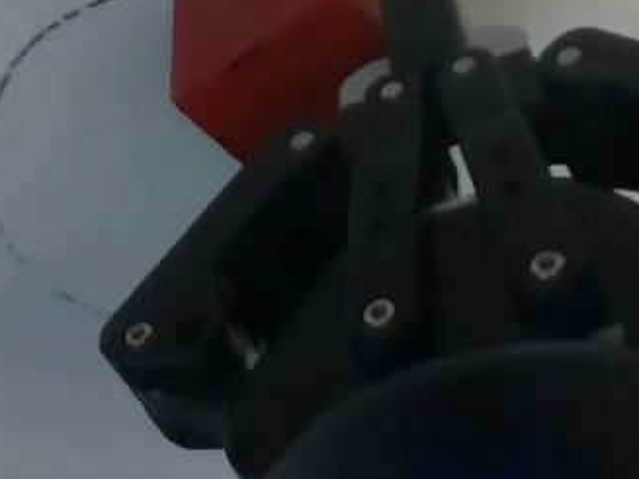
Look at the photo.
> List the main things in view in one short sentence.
A black gripper, a red block-like object and a pale surface with a dashed curved line are in view.
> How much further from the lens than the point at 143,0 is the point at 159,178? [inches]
1.8
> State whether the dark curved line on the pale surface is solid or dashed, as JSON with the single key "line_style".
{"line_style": "dashed"}
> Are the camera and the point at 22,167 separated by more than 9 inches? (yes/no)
yes
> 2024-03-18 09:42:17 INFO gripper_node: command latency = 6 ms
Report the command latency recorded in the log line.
6 ms
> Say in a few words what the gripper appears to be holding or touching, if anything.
Possibly a red block-like object; contact is unclear
